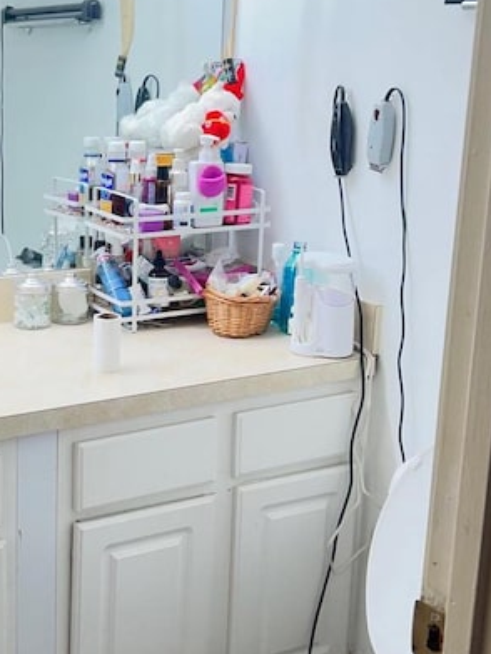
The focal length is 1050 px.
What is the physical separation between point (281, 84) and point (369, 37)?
0.98 ft

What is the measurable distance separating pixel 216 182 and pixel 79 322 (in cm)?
44

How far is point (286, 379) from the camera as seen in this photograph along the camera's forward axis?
211cm

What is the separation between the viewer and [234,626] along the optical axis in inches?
86.0

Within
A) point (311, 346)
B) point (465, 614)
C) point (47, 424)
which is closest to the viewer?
point (465, 614)

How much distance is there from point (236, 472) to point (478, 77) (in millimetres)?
1353

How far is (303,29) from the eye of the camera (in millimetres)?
2284

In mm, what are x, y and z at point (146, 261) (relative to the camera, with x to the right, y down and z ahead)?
(-225, -150, 2363)

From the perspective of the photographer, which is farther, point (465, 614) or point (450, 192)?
point (450, 192)

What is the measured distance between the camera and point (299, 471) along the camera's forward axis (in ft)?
7.23

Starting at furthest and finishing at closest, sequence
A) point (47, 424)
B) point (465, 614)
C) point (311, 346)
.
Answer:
point (311, 346) > point (47, 424) > point (465, 614)

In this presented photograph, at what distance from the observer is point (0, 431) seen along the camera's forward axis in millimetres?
1777

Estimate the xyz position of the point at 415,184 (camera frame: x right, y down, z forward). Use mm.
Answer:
(330, -281, 2077)

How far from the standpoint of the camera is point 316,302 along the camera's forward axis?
219cm

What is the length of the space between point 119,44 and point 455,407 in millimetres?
1697

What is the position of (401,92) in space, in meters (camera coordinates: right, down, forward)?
(0.31, -0.46, 2.08)

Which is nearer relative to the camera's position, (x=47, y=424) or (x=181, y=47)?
(x=47, y=424)

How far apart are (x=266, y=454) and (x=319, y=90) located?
2.58 feet

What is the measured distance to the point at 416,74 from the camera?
6.71ft

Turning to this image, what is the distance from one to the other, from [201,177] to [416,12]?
0.58 metres

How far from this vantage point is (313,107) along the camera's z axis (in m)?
2.30

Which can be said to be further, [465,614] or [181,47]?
[181,47]

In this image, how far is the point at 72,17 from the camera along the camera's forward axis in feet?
7.59
